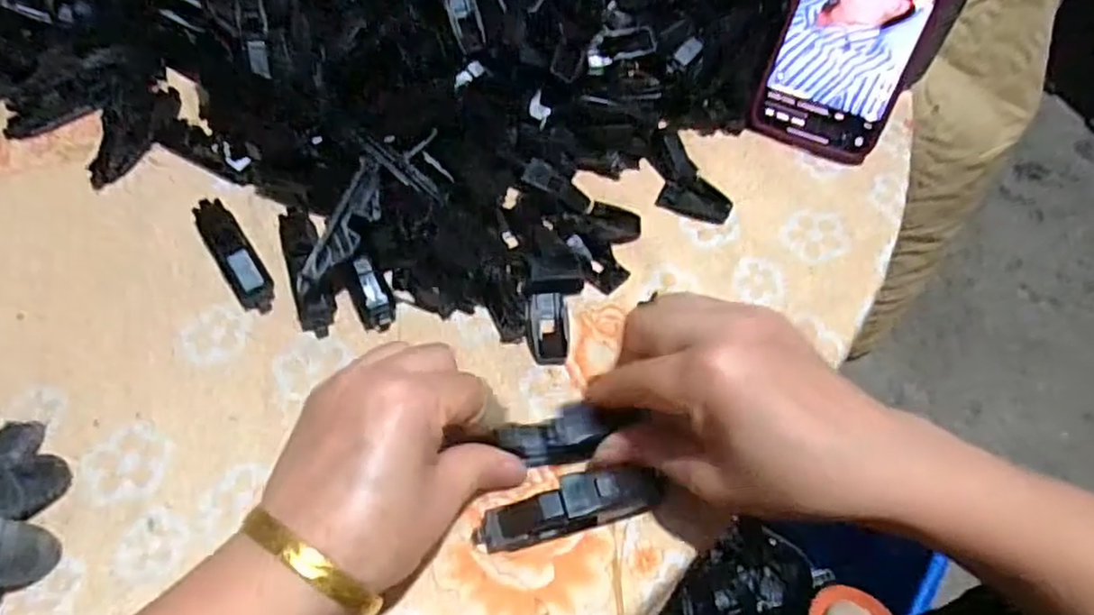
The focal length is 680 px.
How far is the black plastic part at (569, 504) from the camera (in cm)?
28.3
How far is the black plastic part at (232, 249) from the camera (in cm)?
35.8
